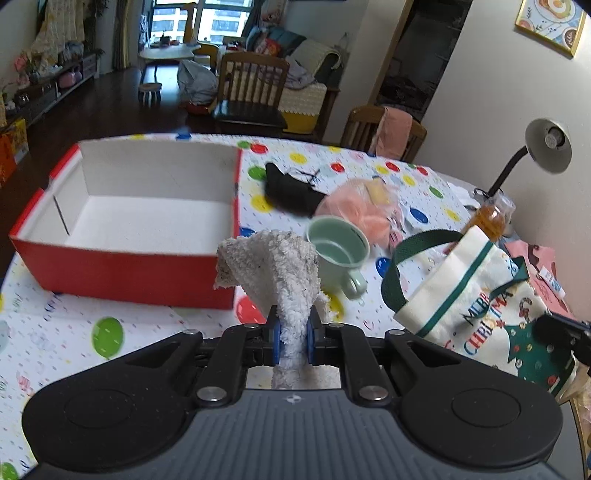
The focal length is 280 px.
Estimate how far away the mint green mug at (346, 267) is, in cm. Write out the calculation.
Physical size ≈ 11.5 cm
Opposite edges: (329, 215), (356, 298)
Apparent size = sqrt((356 - 329)^2 + (298 - 215)^2) = 87 px
Distance = focal length * physical size / apparent size = 280 * 11.5 / 87 = 37.0 cm
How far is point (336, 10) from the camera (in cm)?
174.7
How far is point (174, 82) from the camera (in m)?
2.812
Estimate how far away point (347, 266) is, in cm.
31.8
